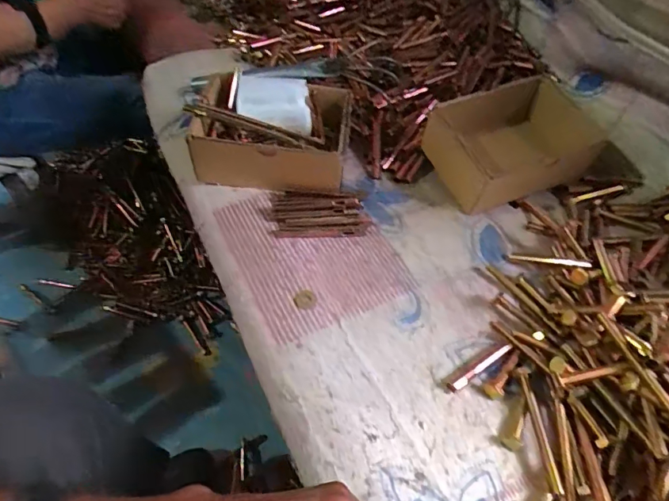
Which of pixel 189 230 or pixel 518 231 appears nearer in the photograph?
pixel 518 231

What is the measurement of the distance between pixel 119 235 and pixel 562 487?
3.155ft

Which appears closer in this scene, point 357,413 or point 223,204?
point 357,413

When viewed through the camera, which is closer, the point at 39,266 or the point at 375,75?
the point at 375,75

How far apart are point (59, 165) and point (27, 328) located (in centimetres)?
42.1

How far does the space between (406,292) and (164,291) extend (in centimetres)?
68.5

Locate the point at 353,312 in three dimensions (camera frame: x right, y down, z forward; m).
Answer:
(0.020, 0.065, 0.468)

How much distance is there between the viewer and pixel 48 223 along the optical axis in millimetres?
1068

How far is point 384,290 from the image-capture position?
49.0cm

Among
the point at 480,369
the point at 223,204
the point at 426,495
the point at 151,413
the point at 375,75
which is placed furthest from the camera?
the point at 151,413

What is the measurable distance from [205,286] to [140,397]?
26.5 cm

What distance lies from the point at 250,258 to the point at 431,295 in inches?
8.04

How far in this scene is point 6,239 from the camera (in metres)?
1.047

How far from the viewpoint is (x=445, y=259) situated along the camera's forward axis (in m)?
0.520

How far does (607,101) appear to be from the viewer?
68.3 centimetres

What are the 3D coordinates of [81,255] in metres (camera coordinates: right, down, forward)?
(-0.582, 0.012, 1.035)

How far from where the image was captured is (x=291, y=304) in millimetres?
465

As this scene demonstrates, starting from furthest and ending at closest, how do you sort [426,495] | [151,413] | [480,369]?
[151,413] → [480,369] → [426,495]

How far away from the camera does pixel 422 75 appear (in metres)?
0.659

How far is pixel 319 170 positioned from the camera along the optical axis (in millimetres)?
536

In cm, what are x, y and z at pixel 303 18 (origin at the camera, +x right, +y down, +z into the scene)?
(-5.7, -42.5, 82.5)

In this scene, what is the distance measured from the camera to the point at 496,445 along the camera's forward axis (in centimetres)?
39.5

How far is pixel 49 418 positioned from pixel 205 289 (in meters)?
0.376
